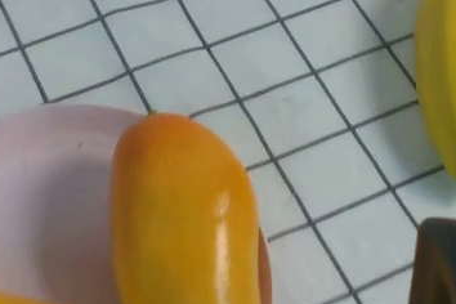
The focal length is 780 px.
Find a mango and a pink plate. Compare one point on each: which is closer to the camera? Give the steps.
Mango: pixel (184, 213), depth ≈ 32.2 cm
Pink plate: pixel (1, 211), depth ≈ 37.9 cm
Compare the depths: 32.2 < 37.9
Answer: mango
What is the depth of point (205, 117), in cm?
41.3
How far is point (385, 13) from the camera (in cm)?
45.2
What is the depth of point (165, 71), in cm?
42.6
